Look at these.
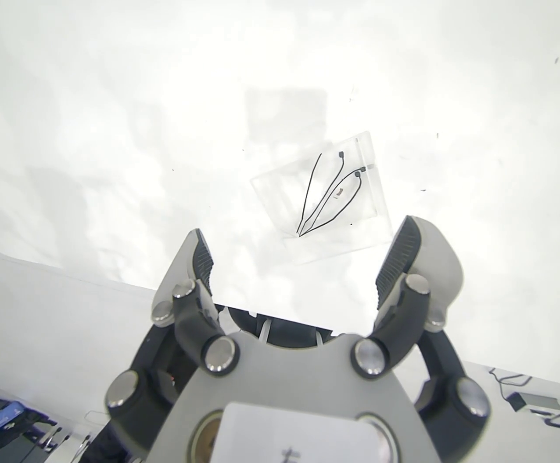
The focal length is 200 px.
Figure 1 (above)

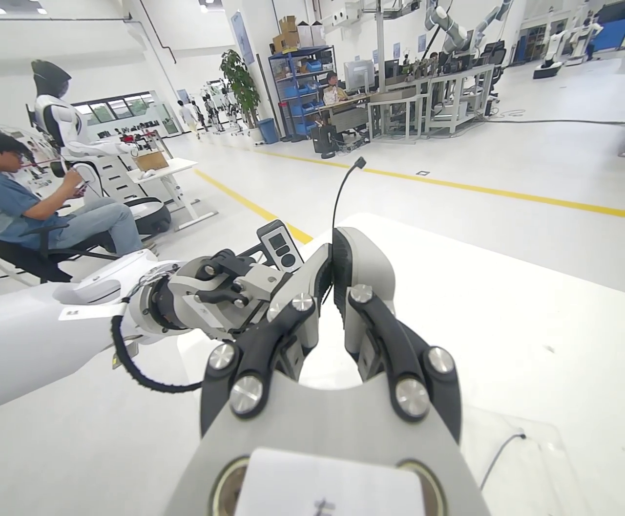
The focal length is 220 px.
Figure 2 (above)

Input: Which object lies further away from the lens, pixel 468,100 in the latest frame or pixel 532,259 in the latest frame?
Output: pixel 468,100 in the latest frame
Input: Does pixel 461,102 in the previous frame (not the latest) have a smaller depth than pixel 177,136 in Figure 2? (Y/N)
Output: Y
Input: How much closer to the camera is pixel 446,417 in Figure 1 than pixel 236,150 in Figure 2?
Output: 508.8 centimeters
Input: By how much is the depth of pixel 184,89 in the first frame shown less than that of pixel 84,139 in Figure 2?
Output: 168.4 centimeters
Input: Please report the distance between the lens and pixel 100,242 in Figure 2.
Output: 167.2 centimeters
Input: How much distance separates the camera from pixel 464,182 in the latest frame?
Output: 216.0 centimeters
